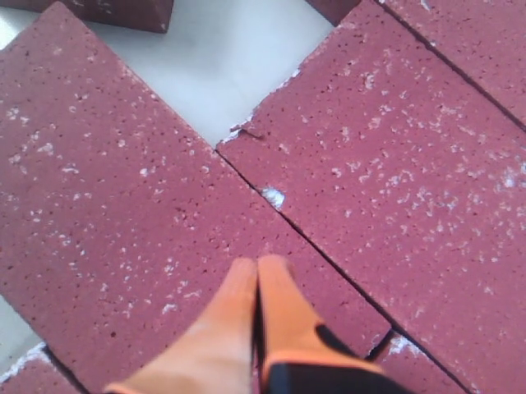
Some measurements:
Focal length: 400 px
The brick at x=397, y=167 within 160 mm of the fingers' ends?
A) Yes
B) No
A)
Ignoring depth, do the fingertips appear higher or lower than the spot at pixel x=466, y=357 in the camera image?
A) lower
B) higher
B)
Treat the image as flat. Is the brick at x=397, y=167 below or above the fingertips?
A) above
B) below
A)
